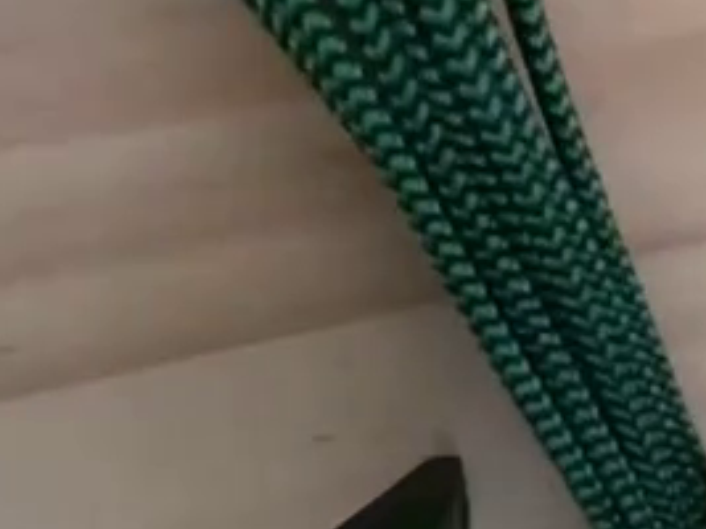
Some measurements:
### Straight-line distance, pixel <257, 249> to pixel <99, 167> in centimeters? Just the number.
1.6

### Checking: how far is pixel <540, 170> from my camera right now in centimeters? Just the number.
8.2

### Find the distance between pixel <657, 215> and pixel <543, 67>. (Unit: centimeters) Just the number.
2.2

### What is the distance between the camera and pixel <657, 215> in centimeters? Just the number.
9.1

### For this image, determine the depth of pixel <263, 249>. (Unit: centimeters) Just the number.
9.0

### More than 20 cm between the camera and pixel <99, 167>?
no

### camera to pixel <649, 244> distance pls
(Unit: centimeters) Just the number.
9.2

